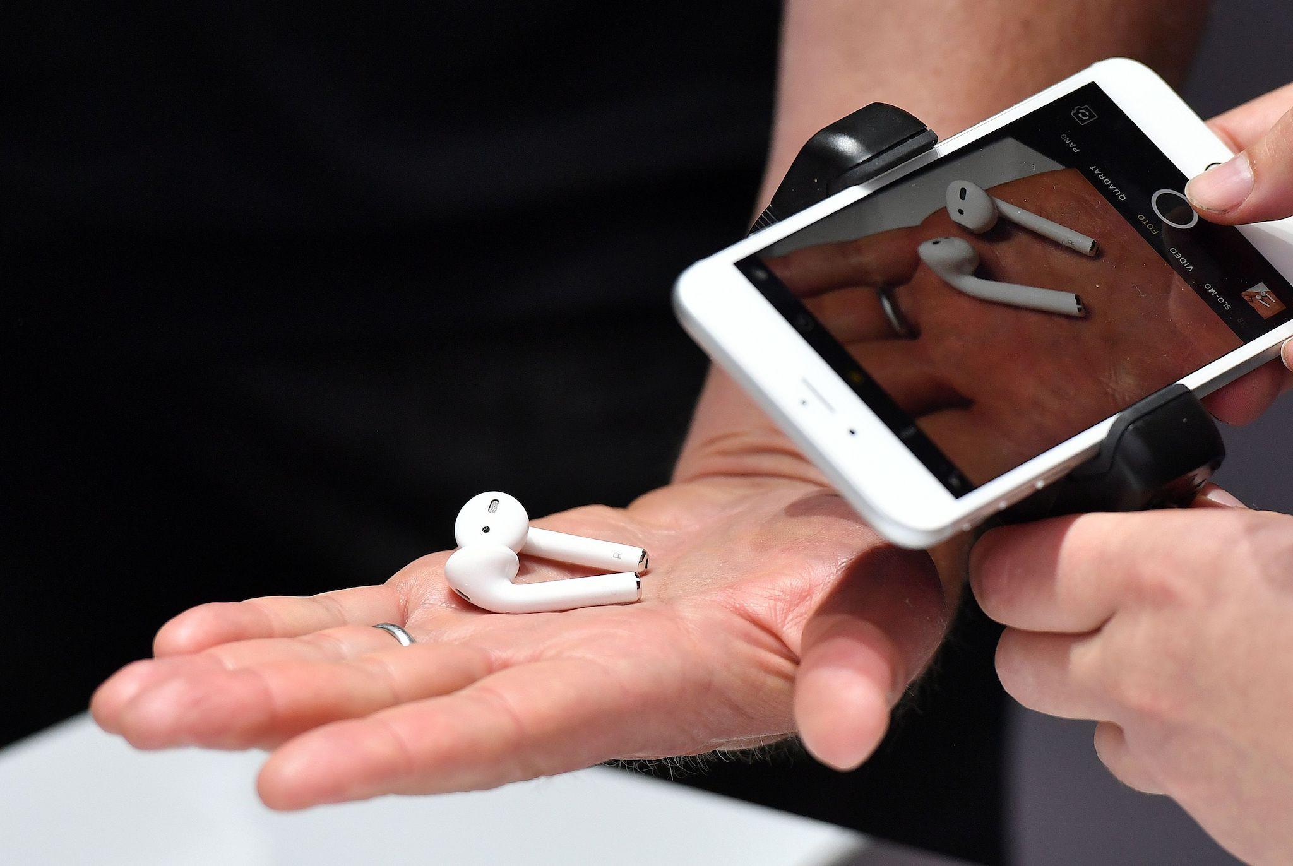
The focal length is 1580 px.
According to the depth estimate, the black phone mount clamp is 29.2 cm from the camera.
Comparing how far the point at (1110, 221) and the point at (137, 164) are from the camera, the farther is the point at (137, 164).
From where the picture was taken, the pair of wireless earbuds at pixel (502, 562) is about 32.3 cm away.
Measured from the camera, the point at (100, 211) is 42.7 cm away.
